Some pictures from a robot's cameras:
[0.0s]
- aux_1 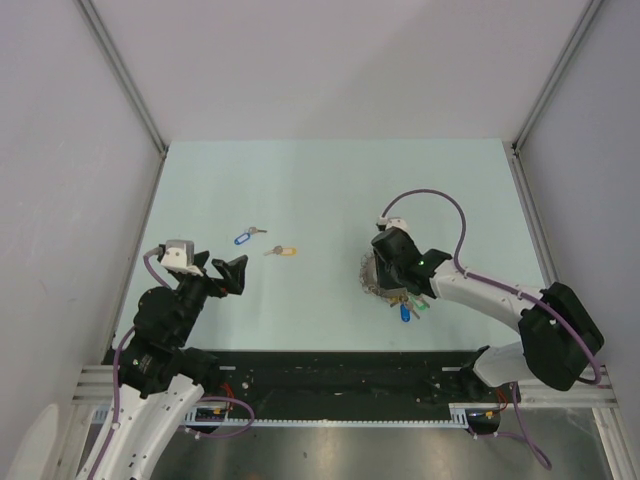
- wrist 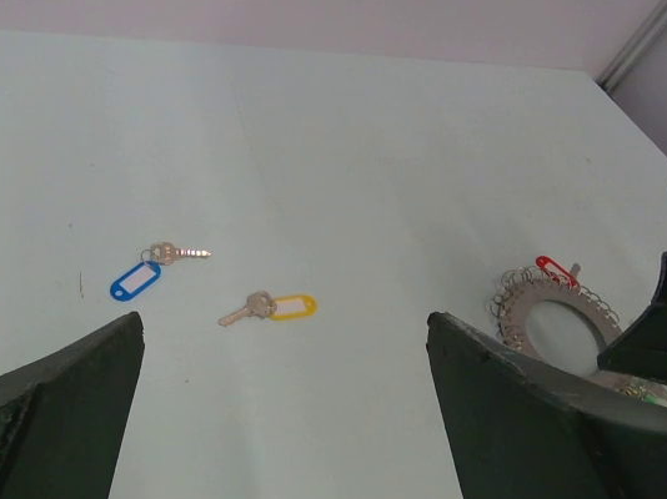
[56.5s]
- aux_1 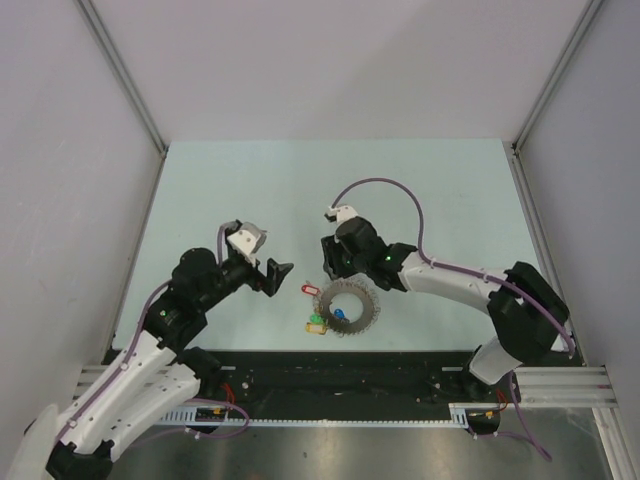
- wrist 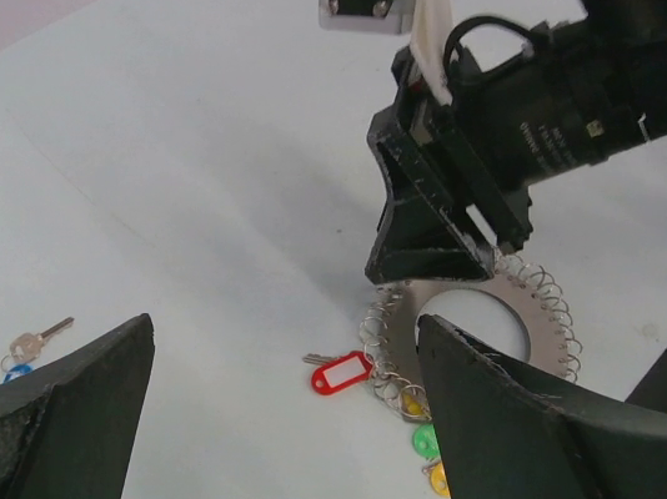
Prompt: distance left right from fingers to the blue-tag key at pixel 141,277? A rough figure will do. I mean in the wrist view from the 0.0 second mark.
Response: left 13 centimetres

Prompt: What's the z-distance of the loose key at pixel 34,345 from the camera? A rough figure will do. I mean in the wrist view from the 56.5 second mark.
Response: ~39 centimetres

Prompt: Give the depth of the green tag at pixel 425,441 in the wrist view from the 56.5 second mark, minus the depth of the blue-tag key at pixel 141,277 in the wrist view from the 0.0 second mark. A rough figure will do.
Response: -8 centimetres

